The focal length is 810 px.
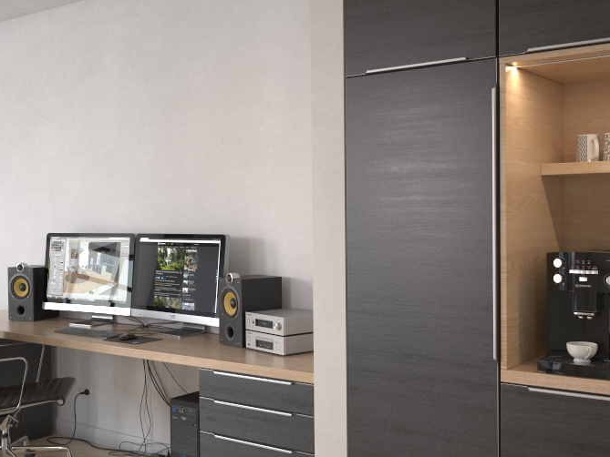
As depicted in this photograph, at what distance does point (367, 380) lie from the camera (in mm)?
3061

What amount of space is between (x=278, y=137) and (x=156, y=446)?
75.2 inches

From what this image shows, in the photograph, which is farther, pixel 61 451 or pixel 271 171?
pixel 61 451

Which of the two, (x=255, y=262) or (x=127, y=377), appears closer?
(x=255, y=262)

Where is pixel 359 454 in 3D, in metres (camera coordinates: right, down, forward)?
(0.21, 0.86, 3.09)

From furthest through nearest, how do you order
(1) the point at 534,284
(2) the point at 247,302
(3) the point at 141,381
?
(3) the point at 141,381, (2) the point at 247,302, (1) the point at 534,284

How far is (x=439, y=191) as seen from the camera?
113 inches

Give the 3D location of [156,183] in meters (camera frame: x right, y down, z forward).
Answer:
(-0.84, -0.25, 4.52)

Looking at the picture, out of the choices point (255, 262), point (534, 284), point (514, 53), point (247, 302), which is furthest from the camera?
point (255, 262)

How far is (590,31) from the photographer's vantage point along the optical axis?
2574mm

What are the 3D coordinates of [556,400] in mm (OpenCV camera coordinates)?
(810, 555, 2656)

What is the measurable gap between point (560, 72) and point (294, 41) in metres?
1.44

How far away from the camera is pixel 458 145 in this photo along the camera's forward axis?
9.29 ft

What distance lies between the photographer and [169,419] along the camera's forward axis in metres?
4.50

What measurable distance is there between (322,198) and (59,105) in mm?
2532

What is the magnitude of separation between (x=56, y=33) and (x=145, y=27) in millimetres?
809

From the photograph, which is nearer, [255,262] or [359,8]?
[359,8]

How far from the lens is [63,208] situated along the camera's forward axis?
16.4 feet

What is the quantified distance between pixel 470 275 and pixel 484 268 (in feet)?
0.20

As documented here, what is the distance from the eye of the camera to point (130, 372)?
4.68m

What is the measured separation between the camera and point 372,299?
304 centimetres

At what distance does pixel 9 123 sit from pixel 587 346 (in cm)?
406

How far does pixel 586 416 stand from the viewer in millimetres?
2602
